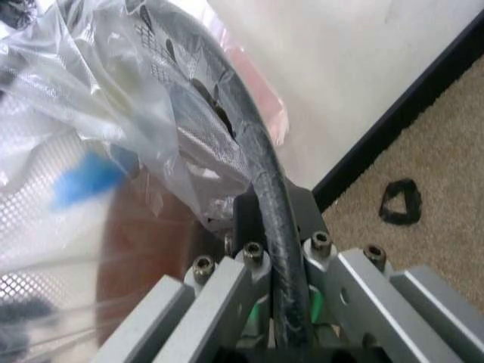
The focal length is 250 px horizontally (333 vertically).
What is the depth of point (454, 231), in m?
0.33
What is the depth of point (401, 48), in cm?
37.8
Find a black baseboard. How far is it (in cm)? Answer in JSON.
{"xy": [464, 51], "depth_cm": 38.4}
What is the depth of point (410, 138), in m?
0.42
